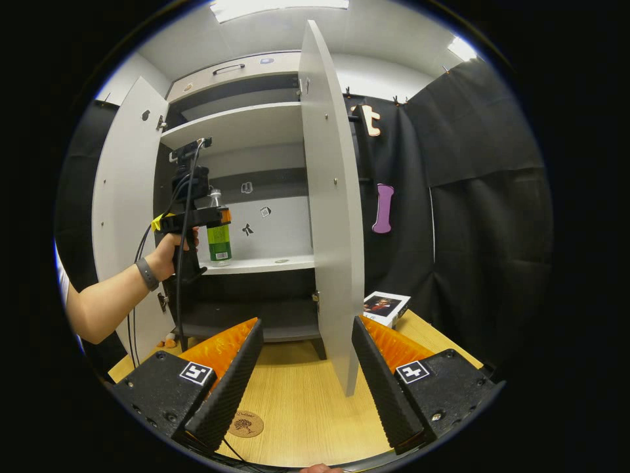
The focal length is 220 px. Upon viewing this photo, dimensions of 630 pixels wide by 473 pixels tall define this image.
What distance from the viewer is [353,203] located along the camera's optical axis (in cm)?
20.5

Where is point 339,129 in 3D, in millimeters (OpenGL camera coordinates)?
(28, 130, -196)

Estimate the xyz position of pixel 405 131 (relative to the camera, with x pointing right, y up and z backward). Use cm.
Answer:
(62.6, 81.0, -114.2)

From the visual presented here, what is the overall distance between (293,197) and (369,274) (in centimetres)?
64.0

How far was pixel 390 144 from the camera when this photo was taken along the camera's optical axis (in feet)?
3.633

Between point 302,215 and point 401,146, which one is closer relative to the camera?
point 302,215

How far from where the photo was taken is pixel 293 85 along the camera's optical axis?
1.672 feet

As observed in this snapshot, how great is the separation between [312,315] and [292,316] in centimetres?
7.0

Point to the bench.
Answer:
(302, 407)

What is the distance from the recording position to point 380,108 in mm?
1120

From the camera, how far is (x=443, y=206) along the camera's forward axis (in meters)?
1.069

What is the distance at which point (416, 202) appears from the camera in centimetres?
114.7

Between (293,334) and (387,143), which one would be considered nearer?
(293,334)

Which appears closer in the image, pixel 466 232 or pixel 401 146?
pixel 466 232

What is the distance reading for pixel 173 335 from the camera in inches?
22.68

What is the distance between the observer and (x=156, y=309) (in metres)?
0.478

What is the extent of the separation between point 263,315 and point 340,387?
1.278 ft

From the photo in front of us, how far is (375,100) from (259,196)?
3.854 feet
